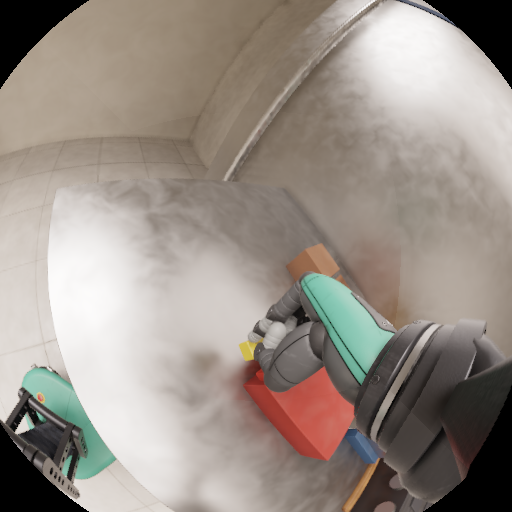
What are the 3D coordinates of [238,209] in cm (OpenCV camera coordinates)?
(-4.4, -11.7, 45.1)

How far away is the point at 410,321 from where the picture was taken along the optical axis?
455 millimetres

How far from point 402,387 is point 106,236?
349 millimetres

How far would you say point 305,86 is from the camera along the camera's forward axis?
516 millimetres

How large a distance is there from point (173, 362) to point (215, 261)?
0.185 meters

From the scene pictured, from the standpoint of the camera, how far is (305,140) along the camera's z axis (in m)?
0.600

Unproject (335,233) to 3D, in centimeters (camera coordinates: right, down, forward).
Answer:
(28.5, -8.1, 61.4)

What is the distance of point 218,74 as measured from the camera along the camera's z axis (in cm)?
161.5

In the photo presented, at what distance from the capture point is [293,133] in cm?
62.4

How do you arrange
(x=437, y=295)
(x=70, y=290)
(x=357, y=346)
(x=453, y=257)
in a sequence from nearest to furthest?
(x=357, y=346), (x=70, y=290), (x=453, y=257), (x=437, y=295)

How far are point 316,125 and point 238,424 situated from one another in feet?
2.805

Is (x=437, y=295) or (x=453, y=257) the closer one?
(x=453, y=257)

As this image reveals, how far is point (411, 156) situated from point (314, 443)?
72.2 centimetres

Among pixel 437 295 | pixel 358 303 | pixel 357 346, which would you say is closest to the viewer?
pixel 357 346

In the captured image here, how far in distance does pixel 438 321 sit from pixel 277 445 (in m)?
0.627

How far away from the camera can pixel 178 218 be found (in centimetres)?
32.9

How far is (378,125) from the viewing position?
0.403 m

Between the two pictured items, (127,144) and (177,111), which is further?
(177,111)

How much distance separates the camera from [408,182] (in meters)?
0.397

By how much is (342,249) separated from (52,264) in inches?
29.79

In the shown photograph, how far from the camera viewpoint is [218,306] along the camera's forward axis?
27.5 centimetres

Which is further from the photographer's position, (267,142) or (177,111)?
(177,111)

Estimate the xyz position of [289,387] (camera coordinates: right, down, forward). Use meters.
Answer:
(0.021, 0.084, 0.095)
